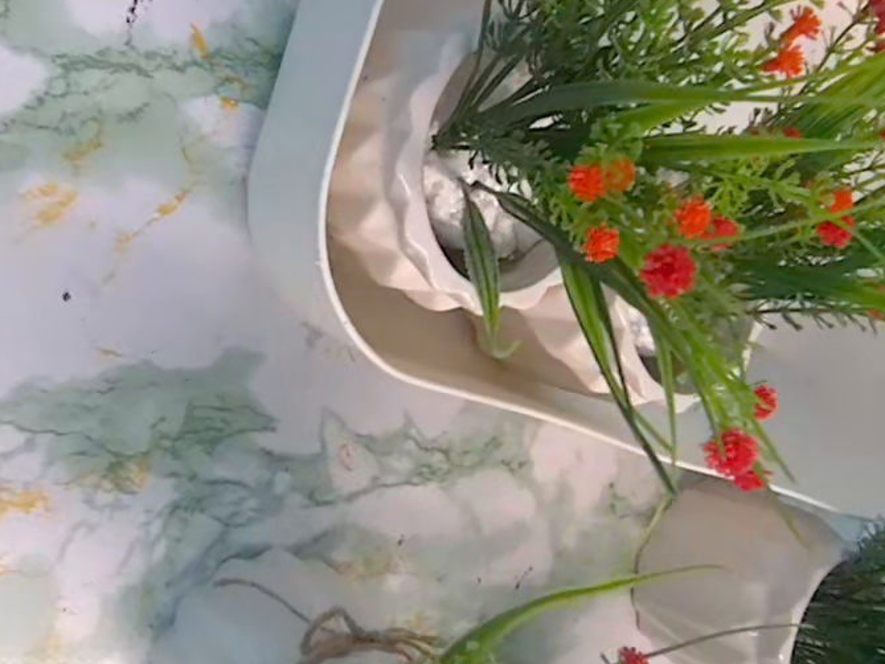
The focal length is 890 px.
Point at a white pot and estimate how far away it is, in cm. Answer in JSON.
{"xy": [770, 550], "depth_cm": 40.6}
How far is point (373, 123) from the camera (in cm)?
25.2
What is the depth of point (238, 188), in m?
0.317
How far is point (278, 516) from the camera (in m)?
0.344
